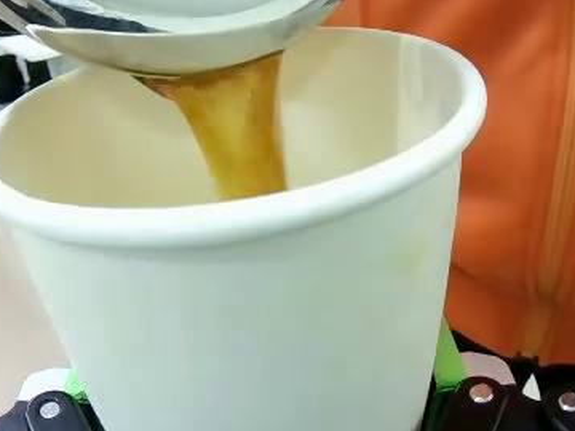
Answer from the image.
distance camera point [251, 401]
76 mm
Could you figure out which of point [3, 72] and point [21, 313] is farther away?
point [3, 72]
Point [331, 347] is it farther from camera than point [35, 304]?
no
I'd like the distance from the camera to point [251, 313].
67 mm
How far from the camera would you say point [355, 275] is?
69 mm
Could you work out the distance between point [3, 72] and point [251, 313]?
5404 mm
